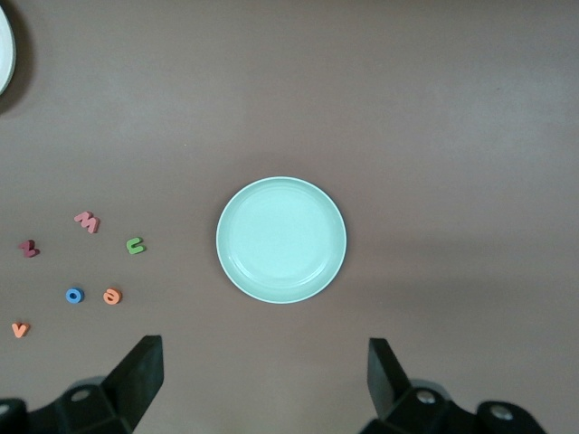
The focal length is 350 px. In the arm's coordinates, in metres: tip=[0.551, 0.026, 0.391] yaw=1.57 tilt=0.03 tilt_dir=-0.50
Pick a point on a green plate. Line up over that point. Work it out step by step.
Green plate: pixel (281, 239)
Spot straight below the gripper: (285, 221)
Error right in the picture ≈ -0.006 m
Error up in the picture ≈ -0.027 m
Picture right, in the arm's axes = (cos(yaw), sin(yaw)) = (cos(1.57), sin(1.57)) = (0.001, 1.000)
Picture up, in the arm's axes = (-sin(yaw), cos(yaw)) = (-1.000, 0.001)
Move = error right * picture right + error up * picture up = -0.006 * (0.001, 1.000) + (-0.027) * (-1.000, 0.001) = (0.027, -0.006) m
New position = tip + move = (0.551, 0.026) + (0.027, -0.006) = (0.578, 0.020) m
Distance to move = sqrt(0.027^2 + (-0.006)^2) = 0.028 m
Lined up already (within 0.02 m)? 0.028 >= 0.02, so no
